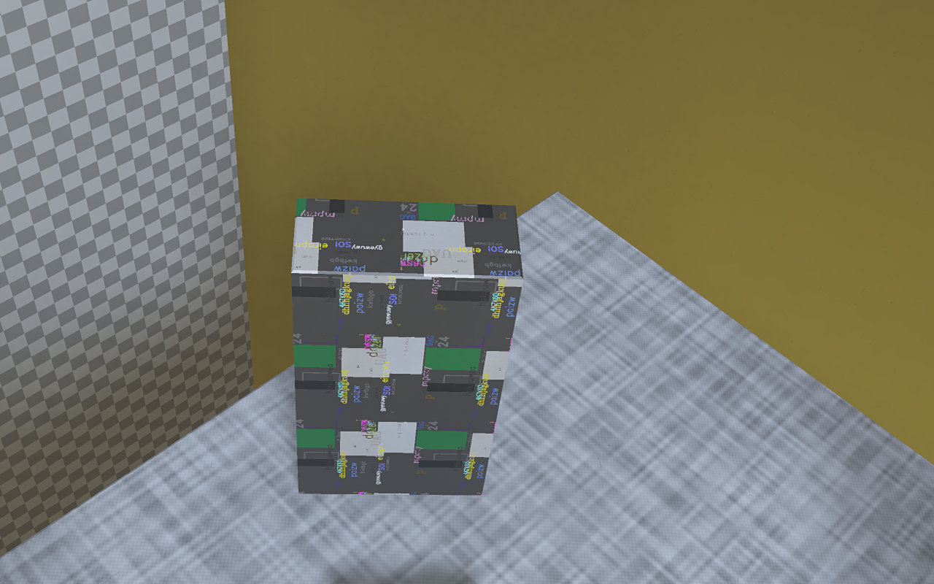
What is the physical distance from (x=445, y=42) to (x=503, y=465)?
165.7 centimetres

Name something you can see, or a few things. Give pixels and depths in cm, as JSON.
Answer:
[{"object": "box", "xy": [400, 342], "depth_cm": 46.6}]

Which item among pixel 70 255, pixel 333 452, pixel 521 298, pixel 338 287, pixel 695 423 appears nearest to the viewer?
pixel 338 287

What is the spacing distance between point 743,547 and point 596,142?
1.482 meters

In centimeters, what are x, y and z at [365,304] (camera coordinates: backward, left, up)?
(-44.7, 4.0, -0.5)

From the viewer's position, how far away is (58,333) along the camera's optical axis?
3.290 ft

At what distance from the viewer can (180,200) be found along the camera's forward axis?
1.016m

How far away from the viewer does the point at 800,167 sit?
198.8cm

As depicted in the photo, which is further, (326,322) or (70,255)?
(70,255)

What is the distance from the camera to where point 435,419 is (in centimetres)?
50.7

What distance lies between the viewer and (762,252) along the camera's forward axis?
183.9cm

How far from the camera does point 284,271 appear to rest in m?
1.717

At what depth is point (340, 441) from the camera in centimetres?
51.7

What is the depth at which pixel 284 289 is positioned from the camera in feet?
5.556

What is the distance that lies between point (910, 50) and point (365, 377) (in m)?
2.063

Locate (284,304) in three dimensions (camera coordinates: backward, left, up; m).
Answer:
(-1.674, 0.267, -0.019)

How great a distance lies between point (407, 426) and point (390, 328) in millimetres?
69

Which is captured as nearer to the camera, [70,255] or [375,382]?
[375,382]
